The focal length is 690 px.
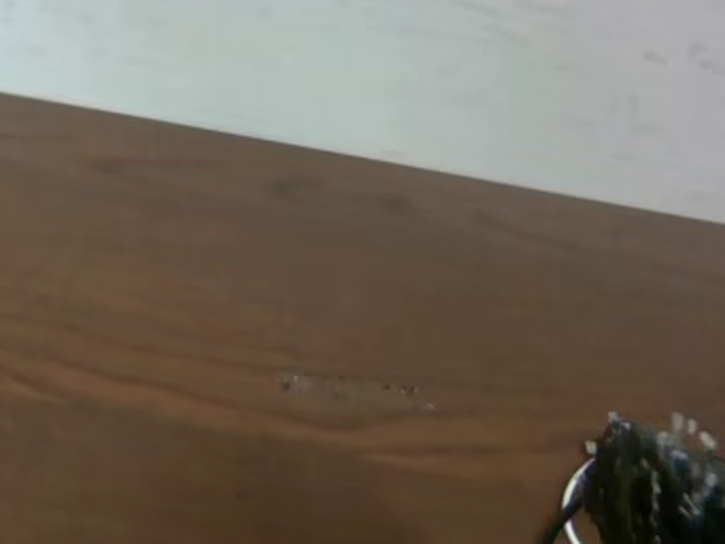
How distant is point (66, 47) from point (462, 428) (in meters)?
0.441

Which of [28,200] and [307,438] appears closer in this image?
[307,438]

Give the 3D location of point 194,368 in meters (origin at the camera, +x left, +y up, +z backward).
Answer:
(0.086, -0.050, -0.348)

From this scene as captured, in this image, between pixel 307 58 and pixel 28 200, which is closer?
pixel 28 200

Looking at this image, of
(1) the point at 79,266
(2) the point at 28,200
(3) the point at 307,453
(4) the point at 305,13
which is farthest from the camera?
(4) the point at 305,13

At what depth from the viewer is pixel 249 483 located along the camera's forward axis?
0.300m

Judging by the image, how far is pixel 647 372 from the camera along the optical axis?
454 mm

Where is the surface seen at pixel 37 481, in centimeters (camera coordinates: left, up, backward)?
(13.3, -8.7, -26.7)

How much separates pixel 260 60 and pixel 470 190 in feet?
0.699

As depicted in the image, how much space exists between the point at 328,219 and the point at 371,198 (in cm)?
5.9

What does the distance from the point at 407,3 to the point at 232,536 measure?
43.8 cm

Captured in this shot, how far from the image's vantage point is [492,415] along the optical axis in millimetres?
382

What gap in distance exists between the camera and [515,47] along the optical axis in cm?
58.9

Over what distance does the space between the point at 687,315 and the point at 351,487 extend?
0.320 metres

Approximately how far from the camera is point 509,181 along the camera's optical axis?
655 millimetres

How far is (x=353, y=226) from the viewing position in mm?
516

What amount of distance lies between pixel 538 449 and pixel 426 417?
5.7 centimetres

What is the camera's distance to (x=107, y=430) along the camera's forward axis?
299mm

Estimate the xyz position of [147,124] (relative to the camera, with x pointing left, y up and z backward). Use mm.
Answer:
(187, 129, -577)

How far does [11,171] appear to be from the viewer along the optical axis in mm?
457

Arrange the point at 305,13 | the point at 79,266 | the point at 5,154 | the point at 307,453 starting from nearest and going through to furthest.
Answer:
the point at 307,453 → the point at 79,266 → the point at 5,154 → the point at 305,13

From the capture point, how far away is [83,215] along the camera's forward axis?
0.435 meters
